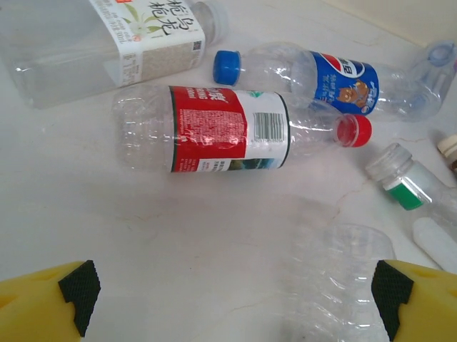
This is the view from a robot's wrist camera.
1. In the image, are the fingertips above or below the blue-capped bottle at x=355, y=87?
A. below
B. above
A
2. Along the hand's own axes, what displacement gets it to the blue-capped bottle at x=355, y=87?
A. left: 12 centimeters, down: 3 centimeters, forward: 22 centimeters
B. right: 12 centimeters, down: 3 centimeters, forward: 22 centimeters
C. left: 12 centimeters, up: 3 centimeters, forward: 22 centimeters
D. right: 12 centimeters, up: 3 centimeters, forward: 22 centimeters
D
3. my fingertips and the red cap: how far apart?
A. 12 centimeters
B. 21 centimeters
B
